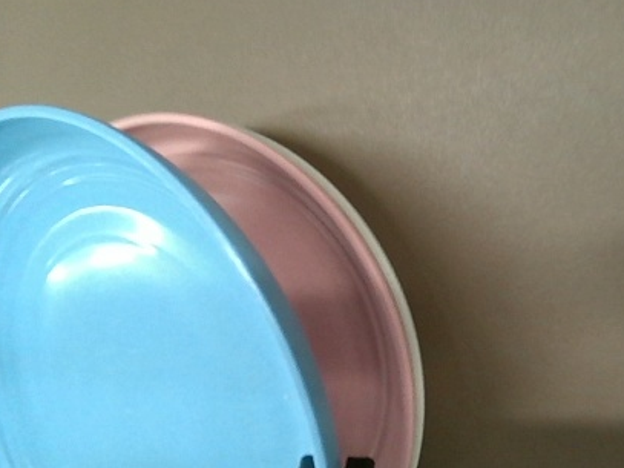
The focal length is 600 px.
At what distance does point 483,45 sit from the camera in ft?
0.666

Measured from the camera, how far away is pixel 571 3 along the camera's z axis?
18.7 centimetres

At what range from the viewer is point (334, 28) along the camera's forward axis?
0.765 ft

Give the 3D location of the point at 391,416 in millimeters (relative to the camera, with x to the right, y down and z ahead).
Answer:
(28, 65, 204)

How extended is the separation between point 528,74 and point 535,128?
18 mm

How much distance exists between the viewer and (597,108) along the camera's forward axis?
185 mm

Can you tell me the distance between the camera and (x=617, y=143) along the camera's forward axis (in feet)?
0.599

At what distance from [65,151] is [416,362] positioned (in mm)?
126

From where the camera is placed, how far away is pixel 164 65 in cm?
28.0

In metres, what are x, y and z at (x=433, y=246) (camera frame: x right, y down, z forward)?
(0.045, 0.005, 0.219)

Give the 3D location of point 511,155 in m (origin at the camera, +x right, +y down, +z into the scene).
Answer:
(0.069, -0.027, 0.201)

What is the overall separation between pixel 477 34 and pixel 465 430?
145 millimetres

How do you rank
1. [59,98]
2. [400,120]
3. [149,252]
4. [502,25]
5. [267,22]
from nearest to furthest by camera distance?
[149,252] < [502,25] < [400,120] < [267,22] < [59,98]

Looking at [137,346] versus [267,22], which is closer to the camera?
[137,346]

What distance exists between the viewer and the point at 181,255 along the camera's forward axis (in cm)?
16.9

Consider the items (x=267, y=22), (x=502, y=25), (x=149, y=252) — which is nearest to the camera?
(x=149, y=252)

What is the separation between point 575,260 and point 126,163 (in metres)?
0.144

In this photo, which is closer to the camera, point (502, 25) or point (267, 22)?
point (502, 25)

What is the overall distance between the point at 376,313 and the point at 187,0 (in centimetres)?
16.1

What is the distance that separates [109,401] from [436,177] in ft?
0.439

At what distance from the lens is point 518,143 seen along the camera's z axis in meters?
0.199

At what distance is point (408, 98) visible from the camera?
0.720 ft

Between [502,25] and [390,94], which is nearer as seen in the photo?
[502,25]
